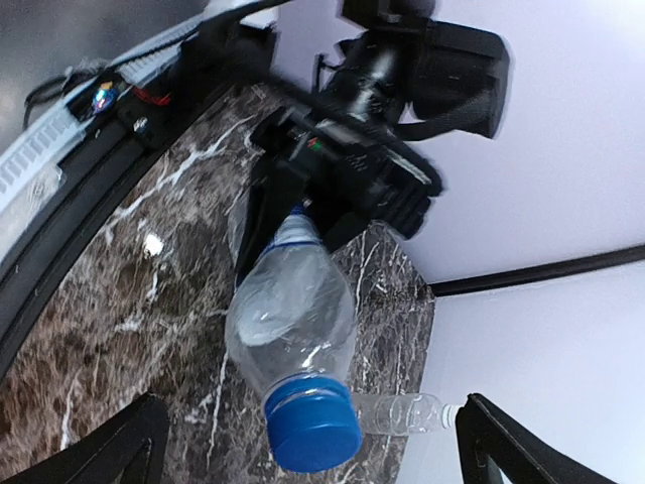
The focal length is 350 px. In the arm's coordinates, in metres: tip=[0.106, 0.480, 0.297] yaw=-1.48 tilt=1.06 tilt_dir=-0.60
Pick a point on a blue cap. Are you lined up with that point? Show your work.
Blue cap: pixel (312, 422)
Where the gripper would land, going straight down: (314, 418)
Gap right in the picture: about -0.002 m
Gap up in the picture: about -0.001 m
Picture right, in the arm's axes = (cos(yaw), sin(yaw)) = (cos(-1.48), sin(-1.48)) = (0.091, -0.996)
Picture up, in the arm's axes = (-sin(yaw), cos(yaw)) = (0.996, 0.091)
Move = gap right * picture right + gap up * picture up = -0.002 * (0.091, -0.996) + (-0.001) * (0.996, 0.091) = (-0.001, 0.002) m
New position = tip + move = (0.106, 0.480) + (-0.001, 0.002) = (0.105, 0.482) m
Length of the move = sqrt((-0.001)^2 + 0.002^2) = 0.002 m
Lined up (within 0.02 m)? 0.002 < 0.02, so yes
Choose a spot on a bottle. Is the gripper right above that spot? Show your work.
Bottle: pixel (289, 333)
Where the gripper would land, going straight down: (314, 418)
Gap right in the picture: about 0.016 m (measured in the arm's xy plane; from this camera angle, the point appears left of the landing spot)
Gap up in the picture: about 0.027 m
Picture right, in the arm's axes = (cos(yaw), sin(yaw)) = (cos(-1.48), sin(-1.48)) = (0.091, -0.996)
Picture up, in the arm's axes = (-sin(yaw), cos(yaw)) = (0.996, 0.091)
Move = gap right * picture right + gap up * picture up = 0.016 * (0.091, -0.996) + 0.027 * (0.996, 0.091) = (0.028, -0.013) m
New position = tip + move = (0.106, 0.480) + (0.028, -0.013) = (0.134, 0.467) m
Length of the move = sqrt(0.028^2 + (-0.013)^2) = 0.031 m
Lined up (within 0.02 m)? 0.031 >= 0.02, so no
